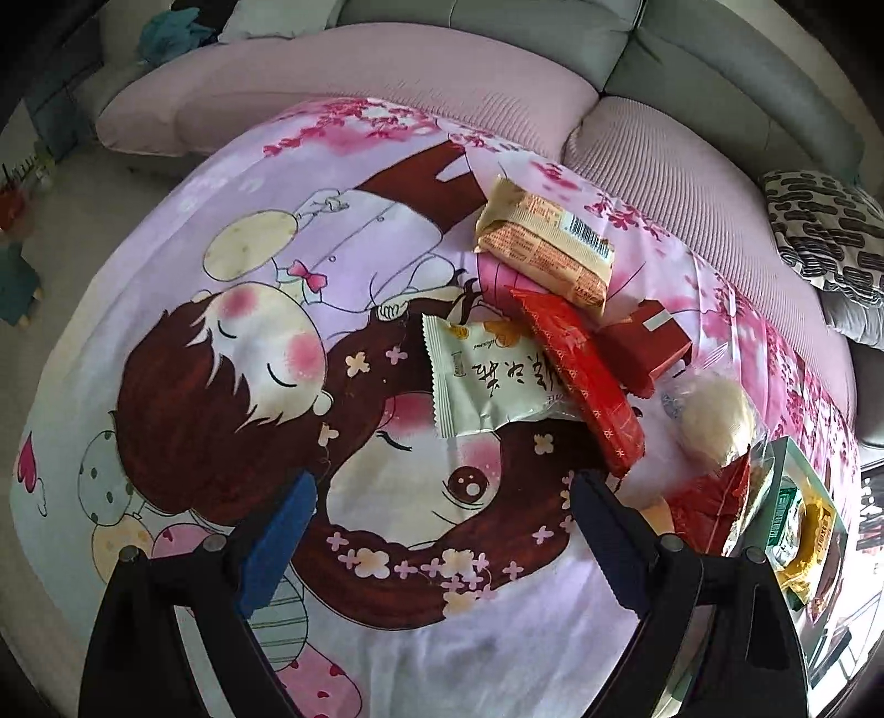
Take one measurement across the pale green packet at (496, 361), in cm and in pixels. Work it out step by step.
Actual size ≈ 5.6 cm
Endpoints: (491, 320), (505, 424)
Size in the image = √((505 − 491)² + (424 − 320)²) = 105 px
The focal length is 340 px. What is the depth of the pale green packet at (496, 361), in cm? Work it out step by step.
Depth = focal length × actual size / size in the image = 340 × 5.6 / 105 = 18.1 cm
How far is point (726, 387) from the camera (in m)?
0.163
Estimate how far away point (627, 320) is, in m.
0.191
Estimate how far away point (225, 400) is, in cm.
15.9
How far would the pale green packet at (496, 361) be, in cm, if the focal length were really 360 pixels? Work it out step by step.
Depth = focal length × actual size / size in the image = 360 × 5.6 / 105 = 19.2 cm
